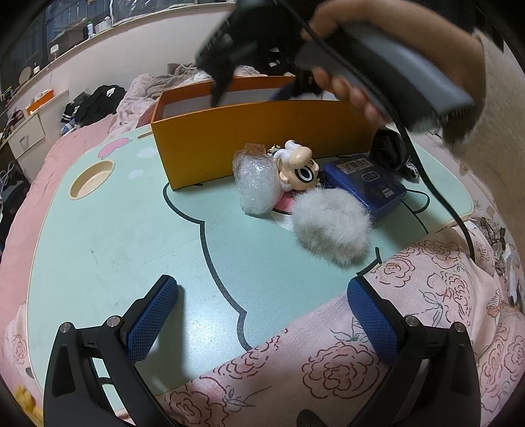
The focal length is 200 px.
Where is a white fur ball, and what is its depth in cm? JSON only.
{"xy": [331, 225], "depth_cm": 12.6}
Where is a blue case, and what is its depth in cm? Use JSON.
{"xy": [364, 181], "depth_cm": 15.8}
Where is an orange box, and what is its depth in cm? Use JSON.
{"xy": [262, 138], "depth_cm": 17.1}
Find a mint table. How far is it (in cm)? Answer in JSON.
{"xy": [115, 230], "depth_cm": 14.0}
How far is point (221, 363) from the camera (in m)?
0.090
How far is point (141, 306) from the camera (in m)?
0.075
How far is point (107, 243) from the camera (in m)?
0.131
